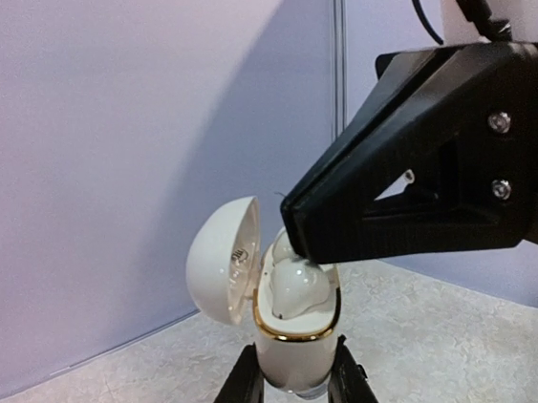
How wide does the small white earbud located at x=300, y=283 measure?
14 millimeters
The small white earbud located at x=300, y=283 is how far from the camera?
77 millimeters
